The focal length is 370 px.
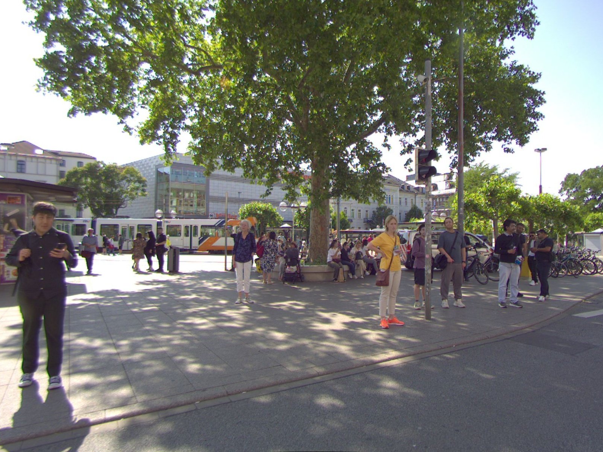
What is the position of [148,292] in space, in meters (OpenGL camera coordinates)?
(-3.73, -1.57, -9.28)

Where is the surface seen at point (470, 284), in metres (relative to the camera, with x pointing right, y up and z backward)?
(5.04, -1.68, -10.82)

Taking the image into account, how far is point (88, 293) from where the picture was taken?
8937mm

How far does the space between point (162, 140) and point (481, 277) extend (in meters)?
16.2

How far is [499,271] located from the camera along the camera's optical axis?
7738 mm

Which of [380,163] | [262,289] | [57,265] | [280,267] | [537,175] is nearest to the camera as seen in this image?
[57,265]

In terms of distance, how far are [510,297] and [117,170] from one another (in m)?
66.0

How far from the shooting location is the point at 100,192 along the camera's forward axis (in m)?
56.5

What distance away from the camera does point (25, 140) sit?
253ft

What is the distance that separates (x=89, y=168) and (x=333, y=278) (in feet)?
183

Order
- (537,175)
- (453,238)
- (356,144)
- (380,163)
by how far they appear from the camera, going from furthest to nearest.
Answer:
(537,175) → (380,163) → (356,144) → (453,238)

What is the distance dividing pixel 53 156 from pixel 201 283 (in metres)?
79.9

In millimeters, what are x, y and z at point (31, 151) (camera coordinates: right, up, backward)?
(-51469, 13616, -73686)

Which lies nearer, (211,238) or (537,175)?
(211,238)

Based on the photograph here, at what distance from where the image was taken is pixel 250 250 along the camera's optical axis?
8306 millimetres

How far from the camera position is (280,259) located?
12540 millimetres

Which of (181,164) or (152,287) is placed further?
(181,164)

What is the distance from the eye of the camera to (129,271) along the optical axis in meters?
13.9

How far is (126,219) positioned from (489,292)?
3670 cm

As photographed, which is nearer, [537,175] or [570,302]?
[570,302]

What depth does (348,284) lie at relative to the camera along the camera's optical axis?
10.8m

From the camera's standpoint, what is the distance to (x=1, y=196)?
1084 cm

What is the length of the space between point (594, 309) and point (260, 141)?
10.0 meters
